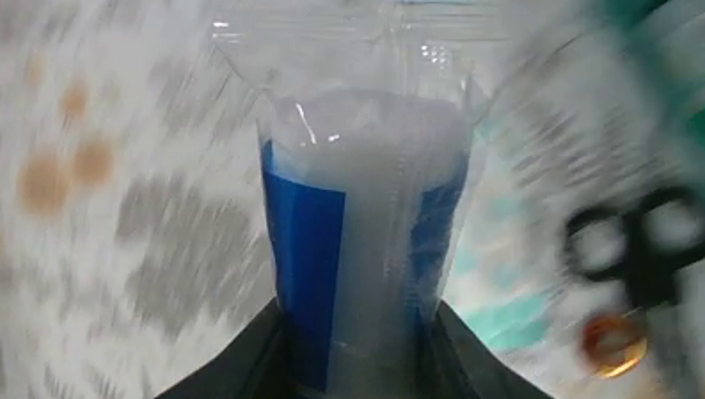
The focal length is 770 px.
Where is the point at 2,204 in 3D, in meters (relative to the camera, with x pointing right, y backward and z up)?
(-0.215, -0.473, -0.003)

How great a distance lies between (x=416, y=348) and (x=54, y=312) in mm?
378

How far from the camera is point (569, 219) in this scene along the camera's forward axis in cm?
33.3

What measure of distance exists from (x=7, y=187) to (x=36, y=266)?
0.053 metres

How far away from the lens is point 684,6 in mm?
273

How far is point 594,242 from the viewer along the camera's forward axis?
328 millimetres

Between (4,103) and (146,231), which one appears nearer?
(146,231)

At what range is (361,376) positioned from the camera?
12.9 centimetres

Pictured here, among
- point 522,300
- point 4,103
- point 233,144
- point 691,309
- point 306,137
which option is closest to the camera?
point 306,137

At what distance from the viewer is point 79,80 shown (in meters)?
0.449

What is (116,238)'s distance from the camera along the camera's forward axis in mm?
436

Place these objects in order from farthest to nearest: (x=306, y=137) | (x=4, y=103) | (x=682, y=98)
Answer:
(x=4, y=103)
(x=682, y=98)
(x=306, y=137)

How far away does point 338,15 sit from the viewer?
0.381 m

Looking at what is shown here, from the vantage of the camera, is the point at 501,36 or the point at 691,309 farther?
the point at 501,36

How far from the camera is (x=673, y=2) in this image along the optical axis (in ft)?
0.903

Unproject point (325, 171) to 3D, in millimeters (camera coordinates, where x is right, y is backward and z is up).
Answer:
(-4, -111, 4)

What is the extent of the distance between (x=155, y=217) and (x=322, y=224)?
12.90 inches

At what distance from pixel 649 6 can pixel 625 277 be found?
0.112 metres

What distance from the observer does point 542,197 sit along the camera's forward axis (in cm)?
33.9

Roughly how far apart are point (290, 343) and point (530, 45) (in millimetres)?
253

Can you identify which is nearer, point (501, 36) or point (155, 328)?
point (501, 36)

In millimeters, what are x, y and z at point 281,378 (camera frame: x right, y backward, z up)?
(-11, -115, -27)
